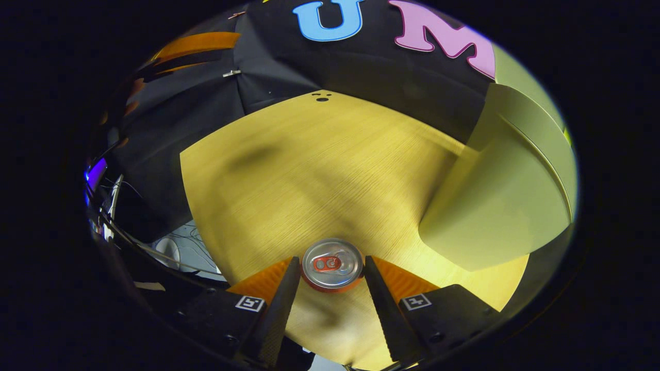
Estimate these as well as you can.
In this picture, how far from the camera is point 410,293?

7.9 centimetres.

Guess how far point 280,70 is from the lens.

63.1 centimetres.

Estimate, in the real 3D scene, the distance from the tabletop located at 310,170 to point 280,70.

77.3 centimetres.

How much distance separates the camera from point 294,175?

32.6 centimetres.

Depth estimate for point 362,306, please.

16.8 centimetres.

